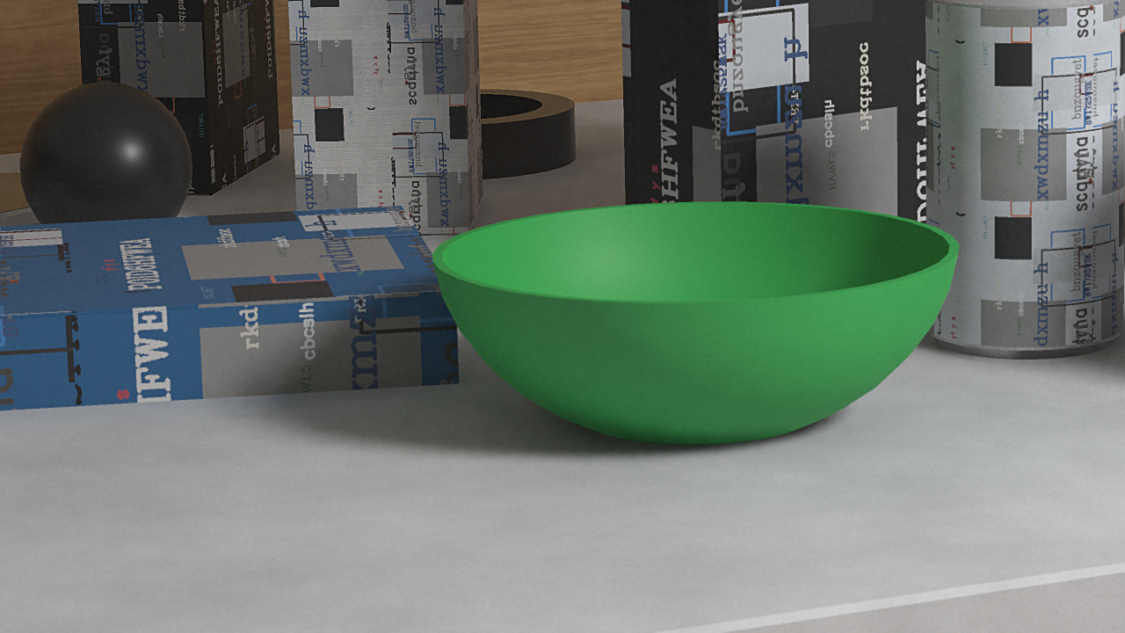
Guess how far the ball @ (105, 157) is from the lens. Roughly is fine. Maybe 1.4 m.
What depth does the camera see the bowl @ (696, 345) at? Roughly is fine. Looks like 1.1 m.
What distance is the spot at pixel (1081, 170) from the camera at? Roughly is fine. I'd say 1.2 m.
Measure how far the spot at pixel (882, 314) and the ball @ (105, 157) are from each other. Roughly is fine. Just about 0.4 m.
